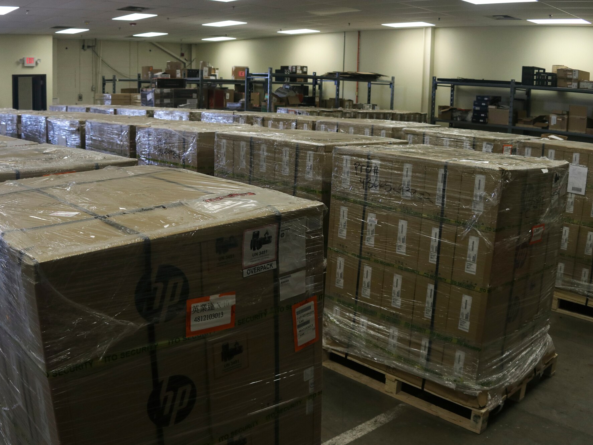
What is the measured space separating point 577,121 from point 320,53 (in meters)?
7.94

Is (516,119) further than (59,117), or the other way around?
(516,119)

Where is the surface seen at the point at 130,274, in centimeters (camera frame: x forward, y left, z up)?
(139, 42, -13)

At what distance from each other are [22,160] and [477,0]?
8.12 metres

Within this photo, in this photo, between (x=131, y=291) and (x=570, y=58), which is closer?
(x=131, y=291)

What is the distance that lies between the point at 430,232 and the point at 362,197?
0.49 m

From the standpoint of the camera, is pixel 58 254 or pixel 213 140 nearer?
pixel 58 254

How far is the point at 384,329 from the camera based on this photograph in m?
3.33

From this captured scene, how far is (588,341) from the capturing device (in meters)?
4.29

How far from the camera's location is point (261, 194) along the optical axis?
6.23ft

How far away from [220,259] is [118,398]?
0.45m

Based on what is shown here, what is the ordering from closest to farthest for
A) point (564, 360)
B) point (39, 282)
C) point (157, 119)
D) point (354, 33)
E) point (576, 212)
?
point (39, 282) → point (564, 360) → point (576, 212) → point (157, 119) → point (354, 33)

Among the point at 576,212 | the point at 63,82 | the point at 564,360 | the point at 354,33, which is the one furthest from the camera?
the point at 63,82

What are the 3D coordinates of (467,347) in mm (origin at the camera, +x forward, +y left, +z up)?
(2968, -924, -674)

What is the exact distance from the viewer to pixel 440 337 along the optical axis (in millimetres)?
3081

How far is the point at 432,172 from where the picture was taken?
9.80 feet

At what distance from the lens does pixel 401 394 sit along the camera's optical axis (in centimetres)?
332

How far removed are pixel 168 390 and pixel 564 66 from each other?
35.7 ft

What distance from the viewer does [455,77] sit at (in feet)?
42.0

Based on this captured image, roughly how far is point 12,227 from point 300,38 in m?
15.5

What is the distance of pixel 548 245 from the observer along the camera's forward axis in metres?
3.23

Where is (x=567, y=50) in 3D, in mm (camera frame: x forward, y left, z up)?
(11052, -5427, 3450)

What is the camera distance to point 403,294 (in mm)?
3212
